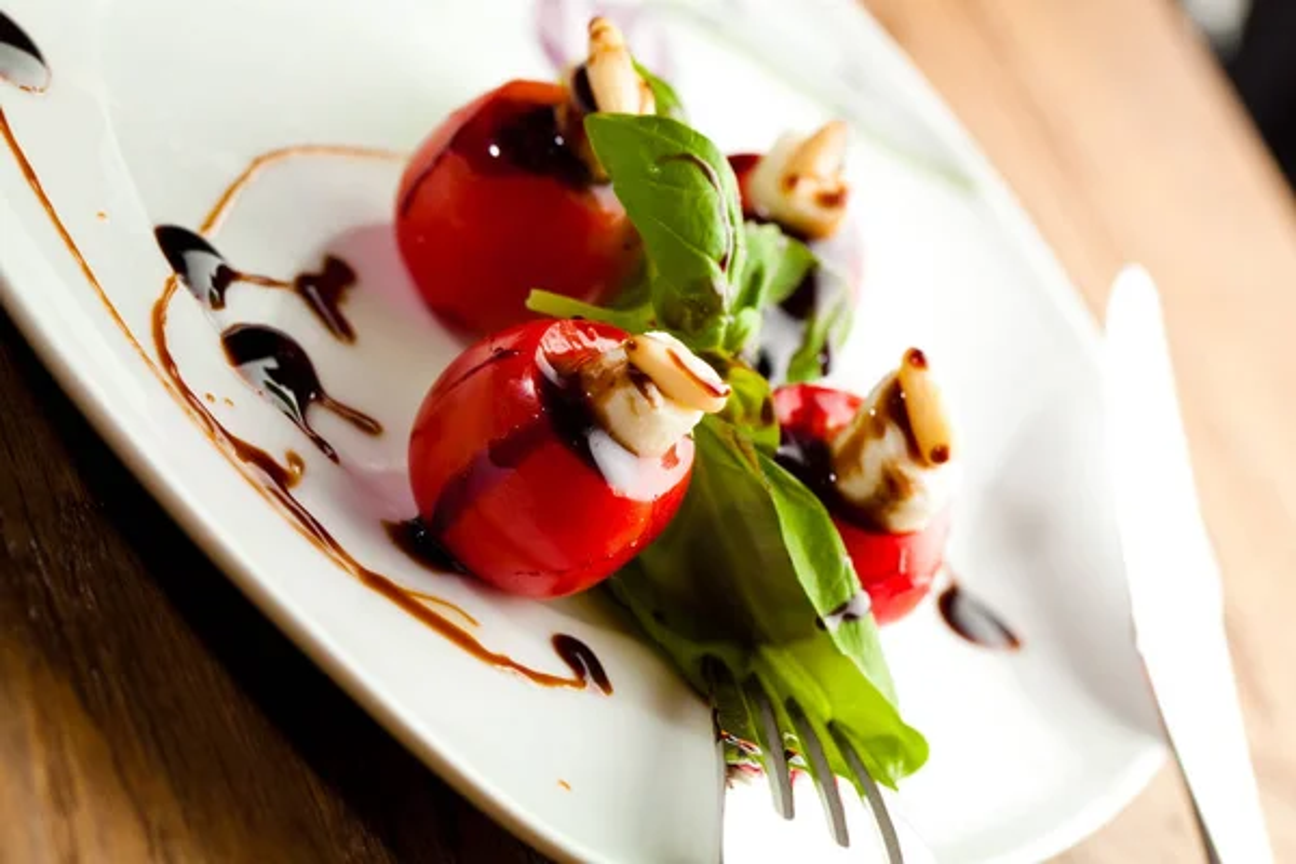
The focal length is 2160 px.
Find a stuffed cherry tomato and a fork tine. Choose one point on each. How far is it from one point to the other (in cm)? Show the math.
Stuffed cherry tomato: at (558, 452), depth ≈ 26.3 cm
Fork tine: at (750, 726), depth ≈ 27.6 cm
Difference across the image ≈ 4.3 cm
Depth difference = 27.6 − 26.3 = 1.3 cm
Distance = √(difference across the image² + depth difference²) = √(4.3² + 1.3²) = 4.5 cm
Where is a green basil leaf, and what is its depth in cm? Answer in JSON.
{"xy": [770, 599], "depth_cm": 28.3}
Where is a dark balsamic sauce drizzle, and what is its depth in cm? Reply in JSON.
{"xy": [294, 465], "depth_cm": 26.3}
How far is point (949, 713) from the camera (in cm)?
32.0
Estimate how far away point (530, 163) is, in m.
0.302
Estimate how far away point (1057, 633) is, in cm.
34.8
